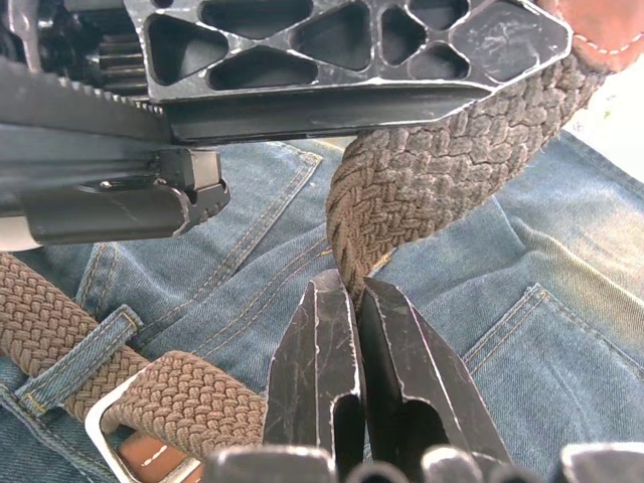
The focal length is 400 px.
### Where along the depth axis is the long dark brown braided belt at (423, 181), counting from the camera?
[A] 8.8cm
[B] 5.0cm
[C] 2.9cm
A

### Where along the depth axis is the surface at (148, 84), counting from the camera?
[A] 4.1cm
[B] 6.8cm
B

### Where along the depth axis is the surface at (397, 83), counting from the camera?
[A] 15.3cm
[B] 7.0cm
[C] 1.4cm
[D] 3.2cm
B

### Where along the depth axis is the surface at (356, 221), counting from the camera?
[A] 5.9cm
[B] 8.9cm
B

### Where along the depth axis is the surface at (116, 26), counting from the camera?
[A] 4.6cm
[B] 3.0cm
[C] 1.9cm
[D] 7.1cm
D

### Where along the depth axis is the surface at (377, 56), counting from the camera?
[A] 3.6cm
[B] 6.8cm
[C] 1.9cm
B

